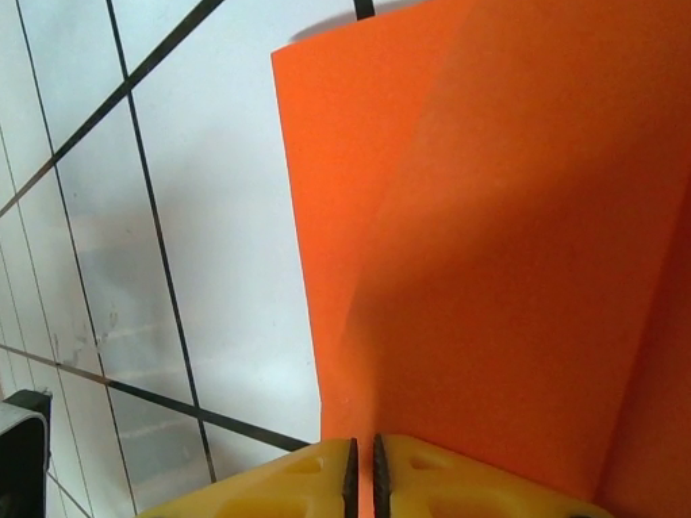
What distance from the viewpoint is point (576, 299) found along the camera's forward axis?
0.203 feet

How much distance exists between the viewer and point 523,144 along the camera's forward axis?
63 mm

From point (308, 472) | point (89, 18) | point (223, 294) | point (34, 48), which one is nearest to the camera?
point (308, 472)

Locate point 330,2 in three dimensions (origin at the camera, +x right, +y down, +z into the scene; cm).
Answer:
(-0.2, -4.2, 8.8)

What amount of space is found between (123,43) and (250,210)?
76 mm

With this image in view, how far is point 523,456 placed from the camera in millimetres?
71

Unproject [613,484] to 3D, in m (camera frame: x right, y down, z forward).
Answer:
(0.032, 0.027, 0.062)

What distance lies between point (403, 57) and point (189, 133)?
7.6cm

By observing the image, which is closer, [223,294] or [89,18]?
[223,294]

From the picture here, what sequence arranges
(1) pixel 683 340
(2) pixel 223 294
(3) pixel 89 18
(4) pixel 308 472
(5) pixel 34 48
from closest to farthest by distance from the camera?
(1) pixel 683 340, (4) pixel 308 472, (2) pixel 223 294, (3) pixel 89 18, (5) pixel 34 48

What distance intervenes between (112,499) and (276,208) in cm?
23.8

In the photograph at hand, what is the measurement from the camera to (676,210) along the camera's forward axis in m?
0.053

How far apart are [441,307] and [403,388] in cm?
1.7

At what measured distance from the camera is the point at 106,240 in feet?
0.658

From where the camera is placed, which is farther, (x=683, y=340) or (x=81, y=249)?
(x=81, y=249)

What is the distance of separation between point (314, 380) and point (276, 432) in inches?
1.01

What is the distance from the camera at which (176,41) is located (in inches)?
5.13

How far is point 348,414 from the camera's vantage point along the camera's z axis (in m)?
0.099

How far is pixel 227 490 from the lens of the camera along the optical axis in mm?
71

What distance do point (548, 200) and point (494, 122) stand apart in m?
0.012

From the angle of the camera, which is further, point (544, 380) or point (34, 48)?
point (34, 48)

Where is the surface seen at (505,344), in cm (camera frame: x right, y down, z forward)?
(2.1, 1.1, 7.0)

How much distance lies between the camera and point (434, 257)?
76mm
